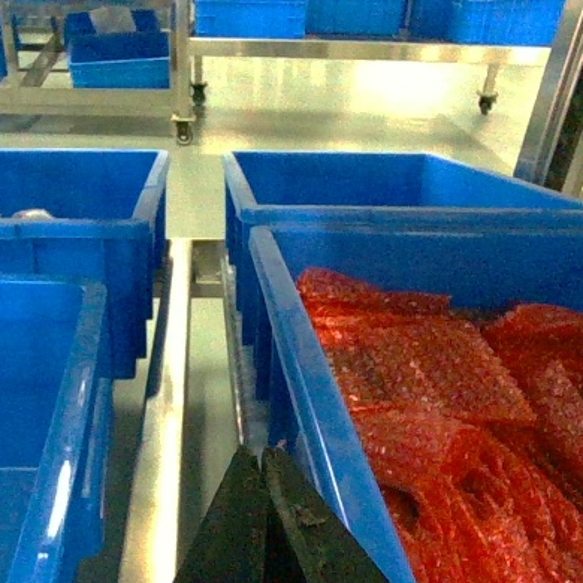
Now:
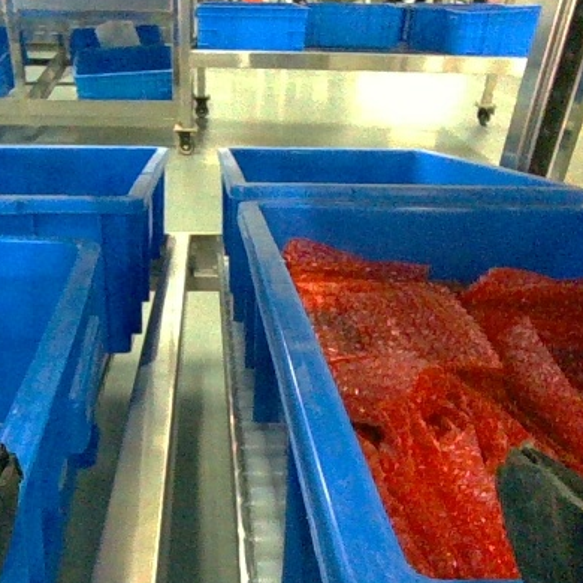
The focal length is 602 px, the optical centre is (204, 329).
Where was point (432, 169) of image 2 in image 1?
[445, 178]
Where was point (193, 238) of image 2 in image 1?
[195, 243]
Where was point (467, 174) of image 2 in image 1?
[483, 185]
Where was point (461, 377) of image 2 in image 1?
[492, 431]
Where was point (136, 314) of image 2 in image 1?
[141, 338]
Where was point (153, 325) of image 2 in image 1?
[157, 348]
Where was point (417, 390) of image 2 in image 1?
[450, 454]
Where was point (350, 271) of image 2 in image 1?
[368, 303]
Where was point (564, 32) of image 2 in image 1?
out of view
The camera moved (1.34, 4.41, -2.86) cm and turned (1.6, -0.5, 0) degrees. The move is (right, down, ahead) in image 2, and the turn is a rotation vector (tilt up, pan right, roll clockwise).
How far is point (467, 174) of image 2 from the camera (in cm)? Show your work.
Match in image 1: (483, 185)
Lens distortion: small
Without the rotation = (483, 185) rotated by (-1.6, 0.5, 0) degrees = (488, 202)
Disparity in y = 202 − 174 = 28 px
Pixels from centre = 202 − 329 = -127 px
Depth = (focal length × move down − pixels from centre × move ahead) ÷ disparity = (602 × 4.41 − (-127) × (-2.86)) ÷ 28 = (2654.82 − 363.22) ÷ 28 = 2291.6 ÷ 28 = 81.8 cm
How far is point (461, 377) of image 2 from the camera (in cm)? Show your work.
Match in image 1: (492, 431)
Lens distortion: small
Without the rotation = (492, 431) rotated by (-1.6, 0.5, 0) degrees = (500, 449)
Disparity in y = 449 − 377 = 72 px
Pixels from centre = 449 − 329 = 120 px
Depth = (focal length × move down − pixels from centre × move ahead) ÷ disparity = (602 × 4.41 − 120 × (-2.86)) ÷ 72 = (2654.82 − (-343.2)) ÷ 72 = 2998.02 ÷ 72 = 41.6 cm
